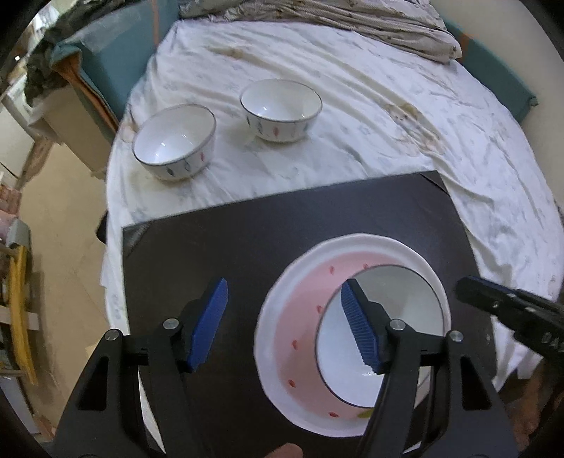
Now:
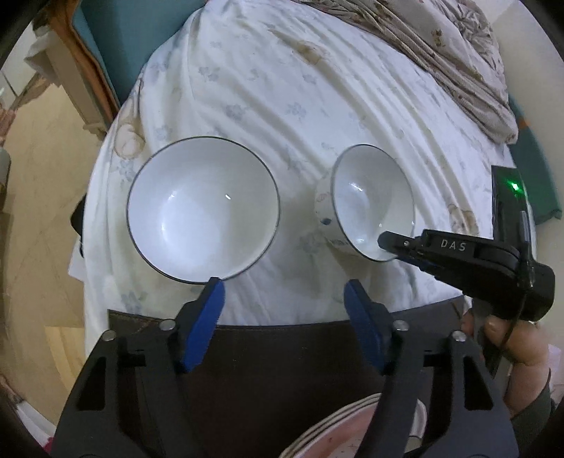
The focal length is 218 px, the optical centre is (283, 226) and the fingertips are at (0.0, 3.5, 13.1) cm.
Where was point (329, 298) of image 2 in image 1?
[277, 176]
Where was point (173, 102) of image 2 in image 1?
[152, 107]
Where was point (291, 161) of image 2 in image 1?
[232, 112]
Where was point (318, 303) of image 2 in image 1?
[268, 180]
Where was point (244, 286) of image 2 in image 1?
[209, 179]
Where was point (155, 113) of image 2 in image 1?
[143, 116]
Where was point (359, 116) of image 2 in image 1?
[277, 74]
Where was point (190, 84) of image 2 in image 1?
[160, 95]
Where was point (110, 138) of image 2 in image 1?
[117, 137]
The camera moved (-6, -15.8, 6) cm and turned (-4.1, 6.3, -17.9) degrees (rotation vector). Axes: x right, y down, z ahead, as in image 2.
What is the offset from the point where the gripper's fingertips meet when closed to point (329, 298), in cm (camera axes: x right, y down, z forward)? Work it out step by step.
Same point in image 1: (277, 176)
Lens distortion: small
Corrected for the turn = (277, 176) rotated by (4.1, -6.3, 17.9) degrees = (271, 156)
Parallax in y = 156 − 298 = -142 px
Pixels from centre = 156 − 226 = -70 px
Depth = (focal length × move down − pixels from centre × move ahead) / parallax = (218 × (-15.8) − (-70) × 6) / (-142) = (-3444.4 − (-420)) / (-142) = -3024.4 / (-142) = 21.3 cm
Right of the camera ≈ 4.7 cm
Down from the camera ≈ 7.5 cm
Offset = (right, down, depth) − fingertips = (4.7, 7.5, 21.3) − (0.0, 3.5, 13.1) = (4.7, 4.0, 8.2) cm
Would closing now pinch that exact spot? no
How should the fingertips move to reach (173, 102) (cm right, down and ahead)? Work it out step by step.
Same point in image 1: (152, 107)
Lens distortion: too large to triangulate
Estimated depth ≈ 19.2 cm
Right of the camera ≈ -12.3 cm
Down from the camera ≈ -13.9 cm
Offset = (right, down, depth) − fingertips = (-12.3, -13.9, 19.2) − (0.0, 3.5, 13.1) = (-12.3, -17.4, 6.1) cm
Would closing now pinch that exact spot? no
